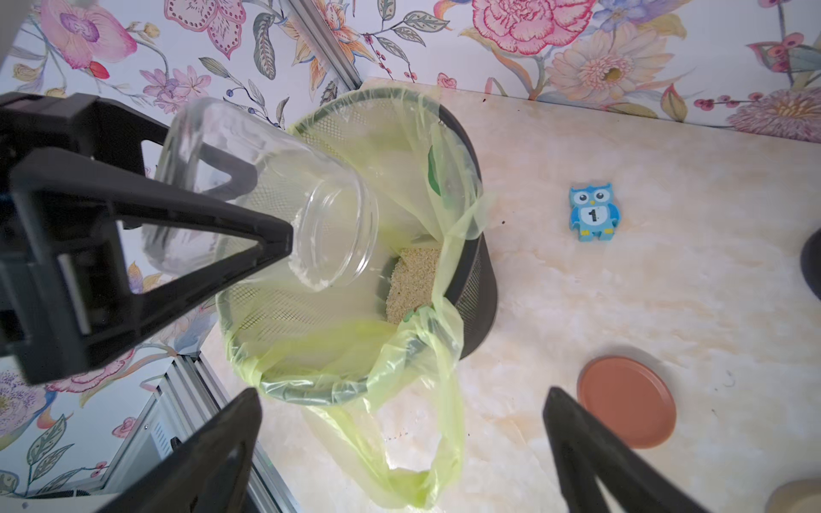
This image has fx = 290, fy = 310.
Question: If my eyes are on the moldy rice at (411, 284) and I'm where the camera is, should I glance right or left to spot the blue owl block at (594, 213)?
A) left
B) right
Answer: B) right

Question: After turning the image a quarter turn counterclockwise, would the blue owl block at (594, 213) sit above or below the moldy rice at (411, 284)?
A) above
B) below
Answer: A) above

